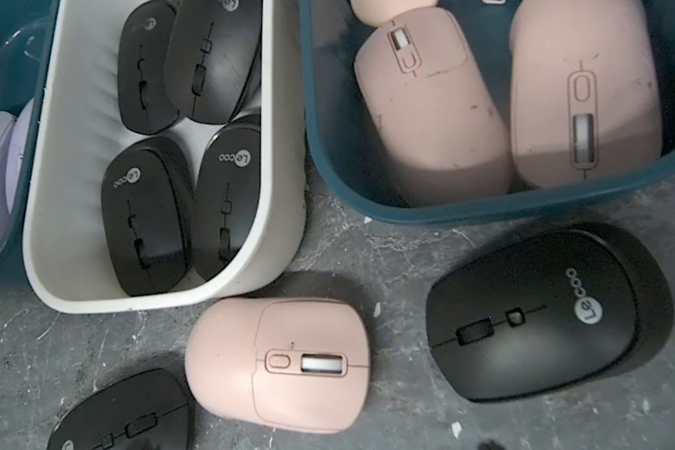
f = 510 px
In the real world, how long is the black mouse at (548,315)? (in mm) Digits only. 89
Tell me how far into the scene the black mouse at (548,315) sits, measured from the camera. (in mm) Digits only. 203
